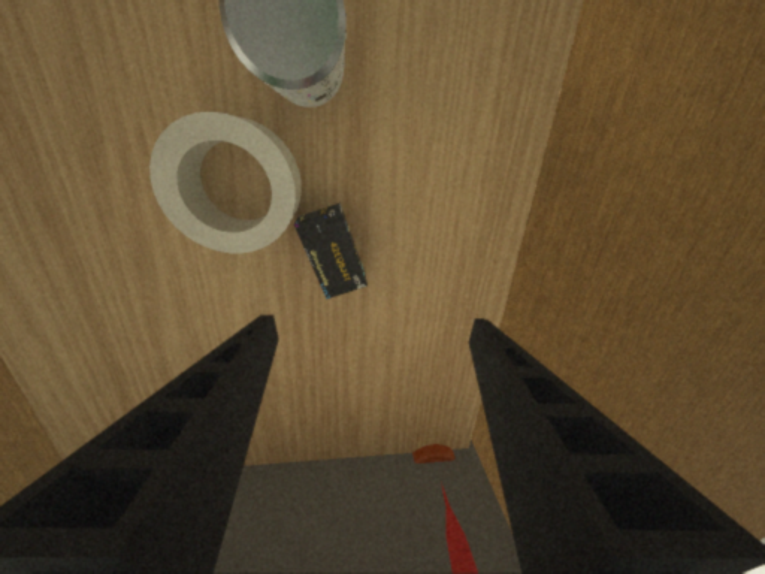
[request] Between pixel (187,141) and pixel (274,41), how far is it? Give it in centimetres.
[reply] 12.5 cm.
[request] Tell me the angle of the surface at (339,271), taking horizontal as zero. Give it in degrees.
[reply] 0 deg.
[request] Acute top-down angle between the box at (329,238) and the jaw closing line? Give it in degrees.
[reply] 72 deg.
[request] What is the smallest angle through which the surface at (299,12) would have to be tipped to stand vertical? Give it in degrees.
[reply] 90 deg.
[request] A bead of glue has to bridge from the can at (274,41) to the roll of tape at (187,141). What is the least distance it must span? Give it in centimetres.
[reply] 3.1 cm.
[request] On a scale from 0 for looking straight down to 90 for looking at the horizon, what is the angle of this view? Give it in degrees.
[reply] 27 deg.
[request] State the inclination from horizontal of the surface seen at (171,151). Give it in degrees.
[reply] 0 deg.
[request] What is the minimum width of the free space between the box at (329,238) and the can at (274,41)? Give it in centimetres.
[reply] 8.9 cm.
